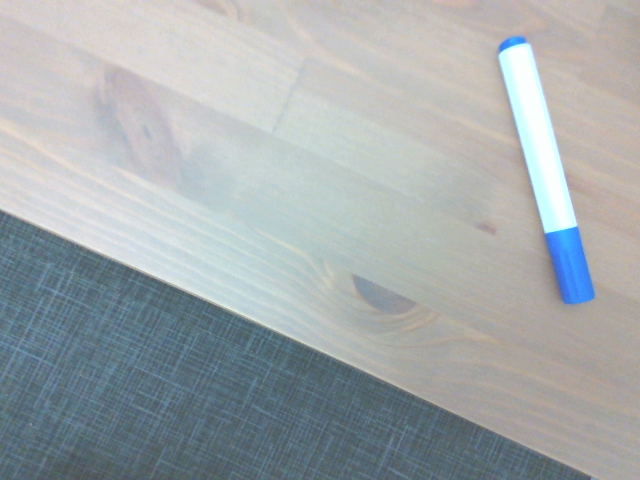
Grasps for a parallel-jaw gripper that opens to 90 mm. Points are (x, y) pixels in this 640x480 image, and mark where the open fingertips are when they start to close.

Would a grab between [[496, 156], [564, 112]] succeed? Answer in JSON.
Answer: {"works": true}

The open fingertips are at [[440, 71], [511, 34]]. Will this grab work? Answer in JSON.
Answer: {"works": false, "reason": "slips"}

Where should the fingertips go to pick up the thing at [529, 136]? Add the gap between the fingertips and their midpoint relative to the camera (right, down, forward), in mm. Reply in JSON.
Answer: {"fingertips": [[503, 179], [574, 163]], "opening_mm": 37, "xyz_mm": [106, -31, 297]}

